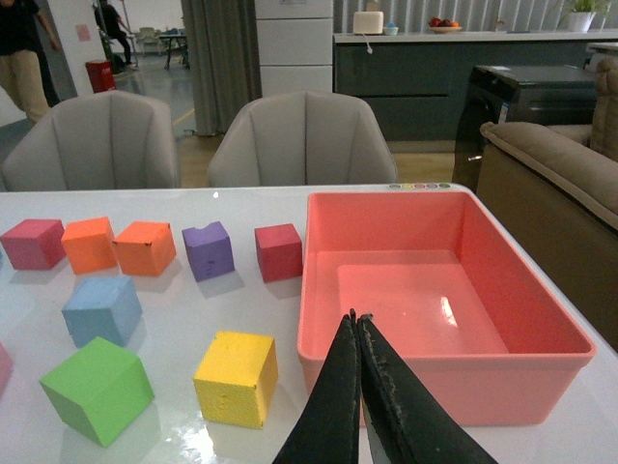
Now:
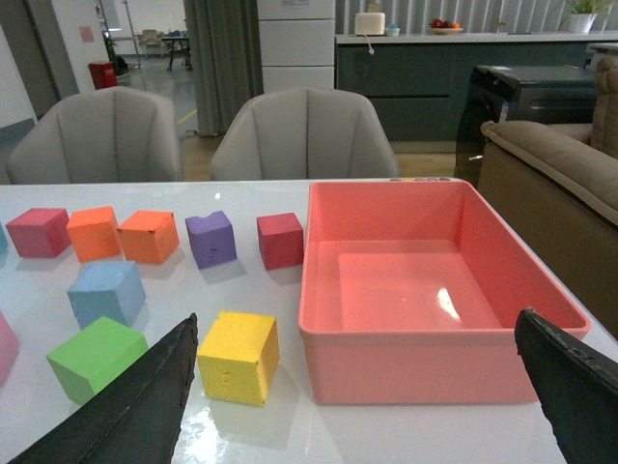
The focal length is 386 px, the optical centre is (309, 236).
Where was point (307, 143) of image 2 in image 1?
[305, 147]
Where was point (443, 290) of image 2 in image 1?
[444, 304]
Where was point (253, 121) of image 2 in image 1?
[251, 126]
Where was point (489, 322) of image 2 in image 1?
[490, 338]
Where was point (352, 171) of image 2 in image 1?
[351, 176]
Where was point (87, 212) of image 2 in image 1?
[82, 223]
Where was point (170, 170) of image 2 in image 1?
[167, 176]
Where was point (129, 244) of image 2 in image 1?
[125, 256]
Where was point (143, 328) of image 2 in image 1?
[139, 345]
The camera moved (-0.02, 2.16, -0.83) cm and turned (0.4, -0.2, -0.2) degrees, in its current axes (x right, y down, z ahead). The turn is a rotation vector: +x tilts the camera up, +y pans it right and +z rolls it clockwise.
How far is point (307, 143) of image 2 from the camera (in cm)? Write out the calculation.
In image 1: (305, 147)
Lens distortion: small
Without the rotation = (305, 147) rotated by (-0.4, 0.2, 0.2) degrees = (307, 150)
Parallax in y = 150 - 143 = 7 px, too small to triangulate
Depth ≈ 104.9 cm
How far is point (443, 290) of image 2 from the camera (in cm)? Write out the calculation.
In image 1: (444, 304)
Lens distortion: small
Without the rotation = (444, 304) rotated by (-0.4, 0.2, 0.2) degrees = (445, 307)
Parallax in y = 307 - 290 = 17 px
Pixels from centre = 307 - 236 = 71 px
Depth = (focal length × move down - pixels from centre × move ahead) / parallax = (386 × 2.16 - 71 × (-0.83)) / 17 = (833.76 - (-58.93)) / 17 = 892.69 / 17 = 52.5 cm
